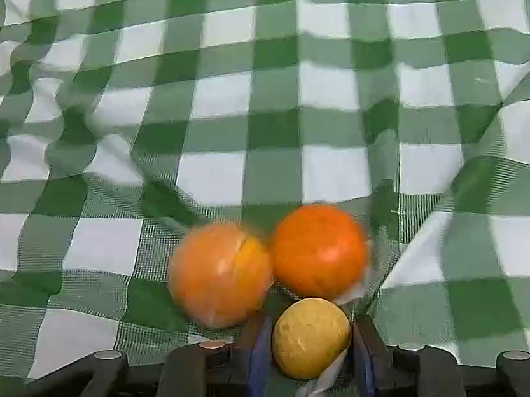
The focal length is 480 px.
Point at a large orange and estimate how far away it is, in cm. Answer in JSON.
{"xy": [318, 248], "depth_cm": 16.9}
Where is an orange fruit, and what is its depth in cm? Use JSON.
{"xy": [219, 268], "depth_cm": 15.5}
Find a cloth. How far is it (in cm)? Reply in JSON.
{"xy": [520, 30], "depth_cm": 26.5}
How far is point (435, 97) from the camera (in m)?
0.248
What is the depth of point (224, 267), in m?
0.156
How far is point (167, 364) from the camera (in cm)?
8.7
